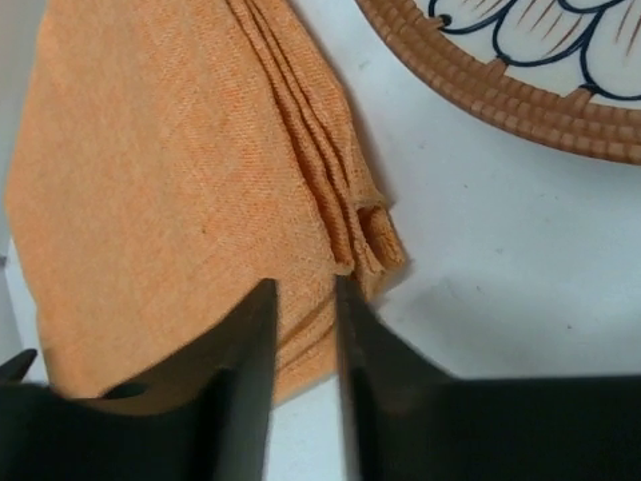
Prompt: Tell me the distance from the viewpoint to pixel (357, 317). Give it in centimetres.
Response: ~11.0 centimetres

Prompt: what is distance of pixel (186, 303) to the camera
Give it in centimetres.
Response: ~30.3 centimetres

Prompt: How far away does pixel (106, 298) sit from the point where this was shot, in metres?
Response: ~0.427 metres

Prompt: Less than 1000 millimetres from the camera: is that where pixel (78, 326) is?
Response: yes

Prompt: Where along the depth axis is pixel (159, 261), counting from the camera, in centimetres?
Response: ~33.0 centimetres

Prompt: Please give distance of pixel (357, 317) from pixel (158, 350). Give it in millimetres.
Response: ~271 millimetres

